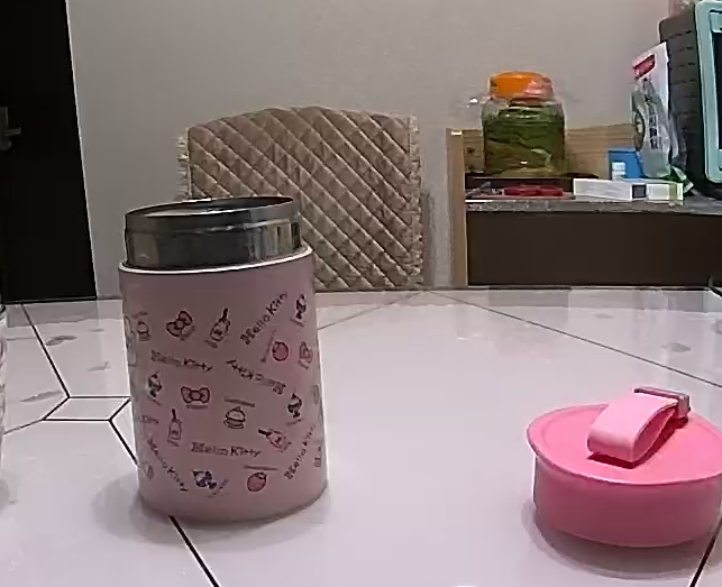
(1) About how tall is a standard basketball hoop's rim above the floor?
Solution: About 3 metres (10 feet).
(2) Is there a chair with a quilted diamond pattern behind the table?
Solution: Yes, there is.
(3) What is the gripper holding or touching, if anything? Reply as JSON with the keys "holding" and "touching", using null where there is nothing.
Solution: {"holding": null, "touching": null}
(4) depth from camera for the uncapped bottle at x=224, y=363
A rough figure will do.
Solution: Looks like 328 mm.
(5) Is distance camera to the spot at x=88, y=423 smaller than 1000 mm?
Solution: yes
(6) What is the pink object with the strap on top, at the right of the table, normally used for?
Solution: It is a lid, used to close a container and keep its contents from spilling.
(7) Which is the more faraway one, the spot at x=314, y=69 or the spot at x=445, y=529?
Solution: I think the spot at x=314, y=69.
